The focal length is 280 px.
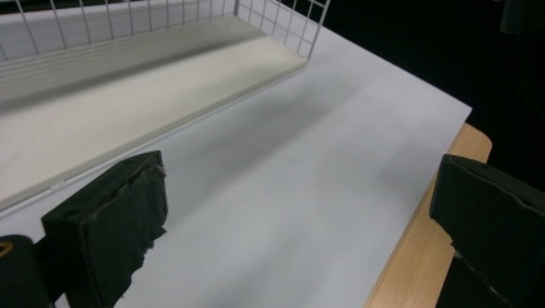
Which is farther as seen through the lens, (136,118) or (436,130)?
(436,130)

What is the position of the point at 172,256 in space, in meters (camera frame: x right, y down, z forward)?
(-0.070, 0.072, 0.195)

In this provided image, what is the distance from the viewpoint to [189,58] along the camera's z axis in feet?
1.121

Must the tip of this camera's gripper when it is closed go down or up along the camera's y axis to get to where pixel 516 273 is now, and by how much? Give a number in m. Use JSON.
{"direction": "down", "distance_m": 0.020}

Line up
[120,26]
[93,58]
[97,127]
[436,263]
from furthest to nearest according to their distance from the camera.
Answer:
1. [120,26]
2. [93,58]
3. [436,263]
4. [97,127]

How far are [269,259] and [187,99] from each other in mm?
181

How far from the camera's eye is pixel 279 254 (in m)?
0.214

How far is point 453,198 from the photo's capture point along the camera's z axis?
0.262ft

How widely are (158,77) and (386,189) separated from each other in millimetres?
271

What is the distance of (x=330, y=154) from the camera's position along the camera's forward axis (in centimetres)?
30.5

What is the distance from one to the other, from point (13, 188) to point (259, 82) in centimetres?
24.8

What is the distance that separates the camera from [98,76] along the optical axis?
28.2 centimetres

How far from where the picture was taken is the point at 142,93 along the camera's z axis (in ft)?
0.922

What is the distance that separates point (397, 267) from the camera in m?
0.252

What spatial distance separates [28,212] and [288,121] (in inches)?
9.63

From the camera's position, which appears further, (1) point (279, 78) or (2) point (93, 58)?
(1) point (279, 78)

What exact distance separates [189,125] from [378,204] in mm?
205

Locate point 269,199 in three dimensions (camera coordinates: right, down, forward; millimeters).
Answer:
(-3, 40, 246)

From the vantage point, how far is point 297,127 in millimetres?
324

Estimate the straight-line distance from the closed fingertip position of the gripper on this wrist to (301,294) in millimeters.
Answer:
125

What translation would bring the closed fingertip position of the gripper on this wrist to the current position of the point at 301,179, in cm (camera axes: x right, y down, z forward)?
(1.8, 1.7, 15.8)

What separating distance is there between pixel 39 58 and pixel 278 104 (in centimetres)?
25.4

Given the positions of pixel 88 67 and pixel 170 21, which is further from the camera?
pixel 170 21

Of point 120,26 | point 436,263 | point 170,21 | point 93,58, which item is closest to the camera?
point 436,263

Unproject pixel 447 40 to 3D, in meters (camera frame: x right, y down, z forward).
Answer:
(0.428, -0.279, 0.676)

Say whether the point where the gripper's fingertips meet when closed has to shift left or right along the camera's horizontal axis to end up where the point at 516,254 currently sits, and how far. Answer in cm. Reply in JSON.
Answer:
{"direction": "right", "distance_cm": 4.6}

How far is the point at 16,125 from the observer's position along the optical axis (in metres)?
0.221
